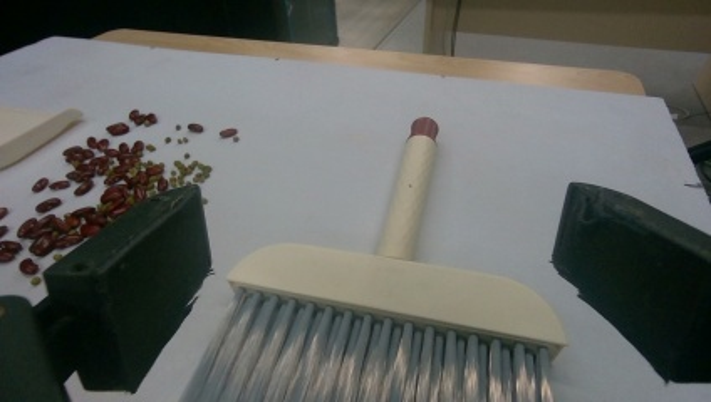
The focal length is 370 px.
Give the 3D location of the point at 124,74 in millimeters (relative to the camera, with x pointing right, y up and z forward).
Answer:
(-280, 154, 440)

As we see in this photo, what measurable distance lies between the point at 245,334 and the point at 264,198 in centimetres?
10.4

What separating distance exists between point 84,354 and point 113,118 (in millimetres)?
375

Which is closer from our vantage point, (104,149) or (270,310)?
(270,310)

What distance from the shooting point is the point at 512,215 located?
235 millimetres

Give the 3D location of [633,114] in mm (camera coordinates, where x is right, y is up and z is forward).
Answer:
(242, 75, 315)

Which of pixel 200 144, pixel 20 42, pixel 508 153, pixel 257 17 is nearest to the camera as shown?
pixel 508 153

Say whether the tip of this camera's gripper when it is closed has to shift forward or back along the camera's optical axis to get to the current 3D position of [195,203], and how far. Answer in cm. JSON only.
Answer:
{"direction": "back", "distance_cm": 2.7}

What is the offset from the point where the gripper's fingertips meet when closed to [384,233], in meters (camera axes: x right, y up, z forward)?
(0.009, -0.013, 0.103)

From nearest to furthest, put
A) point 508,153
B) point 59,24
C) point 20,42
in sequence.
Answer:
point 508,153
point 20,42
point 59,24

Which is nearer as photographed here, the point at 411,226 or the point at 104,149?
the point at 411,226

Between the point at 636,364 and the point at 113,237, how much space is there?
0.684ft

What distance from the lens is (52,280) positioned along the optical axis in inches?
2.32

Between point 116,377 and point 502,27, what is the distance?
156.2 centimetres

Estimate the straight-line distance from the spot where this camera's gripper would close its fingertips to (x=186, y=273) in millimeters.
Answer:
57

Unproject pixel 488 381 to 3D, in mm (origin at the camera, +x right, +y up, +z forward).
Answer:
(59, -79, 159)

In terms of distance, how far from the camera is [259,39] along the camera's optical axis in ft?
5.074

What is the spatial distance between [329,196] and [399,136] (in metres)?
0.092

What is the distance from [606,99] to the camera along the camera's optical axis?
1.098ft

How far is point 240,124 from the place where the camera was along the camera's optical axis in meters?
0.338

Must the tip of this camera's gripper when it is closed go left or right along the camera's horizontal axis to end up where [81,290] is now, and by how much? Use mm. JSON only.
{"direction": "left", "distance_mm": 53}

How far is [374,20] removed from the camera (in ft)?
8.590

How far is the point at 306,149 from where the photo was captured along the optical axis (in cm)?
30.2

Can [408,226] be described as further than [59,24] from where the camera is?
No

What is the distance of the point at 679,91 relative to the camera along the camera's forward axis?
4.238ft

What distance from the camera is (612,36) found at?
1.231 m

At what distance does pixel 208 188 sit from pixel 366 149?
0.125 meters
